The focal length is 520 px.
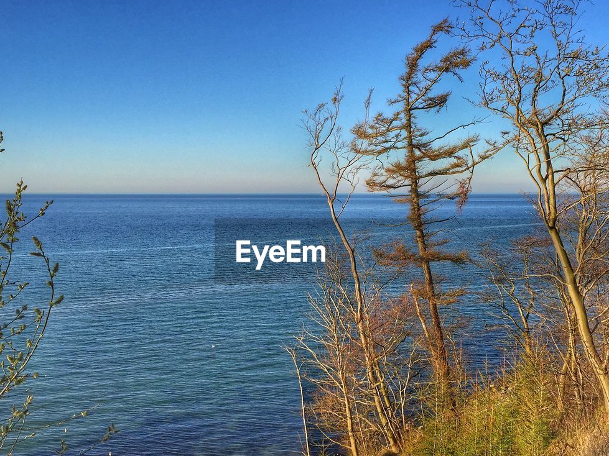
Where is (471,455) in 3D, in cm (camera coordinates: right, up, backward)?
(302, -413, -905)

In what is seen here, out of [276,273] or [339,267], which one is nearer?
[339,267]

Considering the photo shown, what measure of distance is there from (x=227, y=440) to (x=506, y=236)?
6345 centimetres

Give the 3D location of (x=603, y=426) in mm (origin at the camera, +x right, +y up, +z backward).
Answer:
(4554, -3026, -7520)

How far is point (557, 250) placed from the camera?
874 cm

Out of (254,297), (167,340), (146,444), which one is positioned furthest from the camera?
(254,297)

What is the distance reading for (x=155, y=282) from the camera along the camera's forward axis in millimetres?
55983

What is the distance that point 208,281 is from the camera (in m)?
56.9

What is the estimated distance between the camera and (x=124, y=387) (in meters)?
29.7

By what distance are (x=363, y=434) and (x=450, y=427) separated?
31.0 ft

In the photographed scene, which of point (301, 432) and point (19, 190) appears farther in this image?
point (301, 432)

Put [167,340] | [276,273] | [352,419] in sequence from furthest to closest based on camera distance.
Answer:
[276,273] > [167,340] > [352,419]

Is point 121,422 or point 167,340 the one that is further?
point 167,340

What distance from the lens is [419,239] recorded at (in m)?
19.3

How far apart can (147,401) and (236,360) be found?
654 centimetres

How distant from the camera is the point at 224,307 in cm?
4527

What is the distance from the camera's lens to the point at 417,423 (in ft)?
70.9

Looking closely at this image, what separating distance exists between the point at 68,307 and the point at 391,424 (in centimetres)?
3768

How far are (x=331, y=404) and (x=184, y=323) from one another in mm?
23558

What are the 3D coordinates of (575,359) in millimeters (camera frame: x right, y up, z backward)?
(4690, -2281, -8642)

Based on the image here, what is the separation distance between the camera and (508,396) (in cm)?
908

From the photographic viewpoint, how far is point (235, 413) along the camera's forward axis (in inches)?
1045

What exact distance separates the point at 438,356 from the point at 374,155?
755 centimetres
